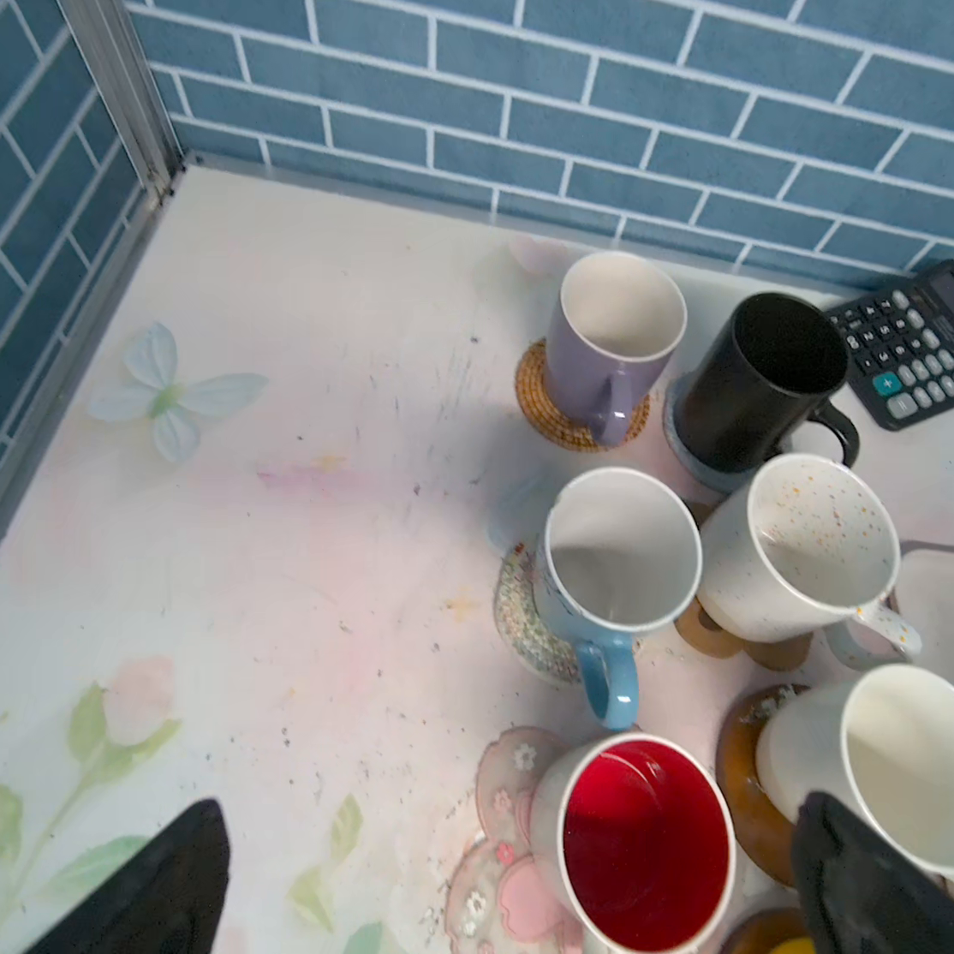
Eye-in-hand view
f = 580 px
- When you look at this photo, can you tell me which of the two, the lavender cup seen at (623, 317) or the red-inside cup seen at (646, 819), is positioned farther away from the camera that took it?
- the lavender cup
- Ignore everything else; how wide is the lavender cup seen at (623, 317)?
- 0.080 m
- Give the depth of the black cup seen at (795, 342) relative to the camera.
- 0.412 m
